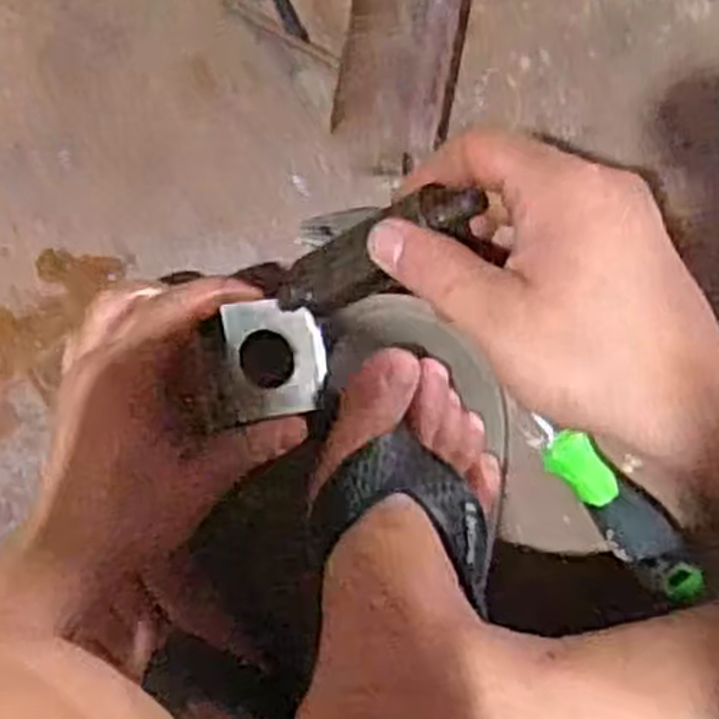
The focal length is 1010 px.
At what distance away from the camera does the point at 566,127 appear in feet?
1.888

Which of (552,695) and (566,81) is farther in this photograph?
(566,81)

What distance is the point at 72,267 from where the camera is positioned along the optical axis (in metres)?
0.598

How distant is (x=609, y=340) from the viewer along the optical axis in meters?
0.358

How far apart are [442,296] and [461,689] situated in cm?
17.3

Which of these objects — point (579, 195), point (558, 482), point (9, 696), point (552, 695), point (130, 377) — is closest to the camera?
point (9, 696)

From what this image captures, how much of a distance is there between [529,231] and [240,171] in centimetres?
26.8

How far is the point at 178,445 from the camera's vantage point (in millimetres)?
481

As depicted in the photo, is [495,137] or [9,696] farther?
[495,137]

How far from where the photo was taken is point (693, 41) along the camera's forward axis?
1.871 feet

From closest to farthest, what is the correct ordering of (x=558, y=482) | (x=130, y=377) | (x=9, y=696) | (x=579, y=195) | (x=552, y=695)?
(x=9, y=696), (x=579, y=195), (x=552, y=695), (x=130, y=377), (x=558, y=482)

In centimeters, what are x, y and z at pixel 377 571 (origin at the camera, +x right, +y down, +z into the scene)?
(0.8, 9.7, 46.3)

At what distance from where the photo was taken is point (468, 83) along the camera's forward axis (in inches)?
22.78

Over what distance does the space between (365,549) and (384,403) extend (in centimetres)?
7.6

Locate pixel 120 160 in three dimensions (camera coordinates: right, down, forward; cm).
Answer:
(-14.3, -11.9, 59.9)

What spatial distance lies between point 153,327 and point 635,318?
0.233m

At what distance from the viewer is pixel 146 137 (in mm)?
599

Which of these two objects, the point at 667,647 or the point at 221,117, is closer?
the point at 667,647

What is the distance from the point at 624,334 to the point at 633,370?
1.3 cm

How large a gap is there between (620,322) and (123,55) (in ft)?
1.230

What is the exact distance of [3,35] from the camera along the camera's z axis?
0.596m

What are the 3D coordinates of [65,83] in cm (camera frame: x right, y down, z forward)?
(-17.6, -16.6, 59.7)

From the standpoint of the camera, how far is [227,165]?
0.596 meters
